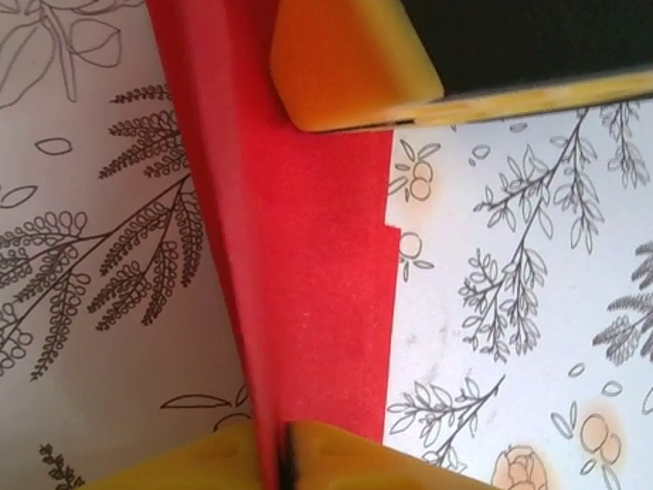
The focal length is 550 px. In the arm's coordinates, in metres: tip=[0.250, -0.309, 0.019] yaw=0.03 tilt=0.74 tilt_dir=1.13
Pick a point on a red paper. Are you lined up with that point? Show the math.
Red paper: pixel (309, 257)
Where the gripper would land if lowered straight down: (271, 440)
Offset right in the image ~ 0.008 m
Offset up in the image ~ 0.033 m
Image right, in the arm's axes = (cos(yaw), sin(yaw)) = (cos(0.03), sin(0.03)) = (1.000, 0.030)
Image up, in the arm's axes = (-sin(yaw), cos(yaw)) = (-0.030, 1.000)
Move = offset right * image right + offset up * image up = 0.008 * (1.000, 0.030) + 0.033 * (-0.030, 1.000) = (0.007, 0.033) m
Goal = tip + move = (0.250, -0.309) + (0.007, 0.033) = (0.257, -0.276) m
Distance to move = sqrt(0.007**2 + 0.033**2) = 0.034 m
Lined up (within 0.02 m)? 0.034 >= 0.02, so no
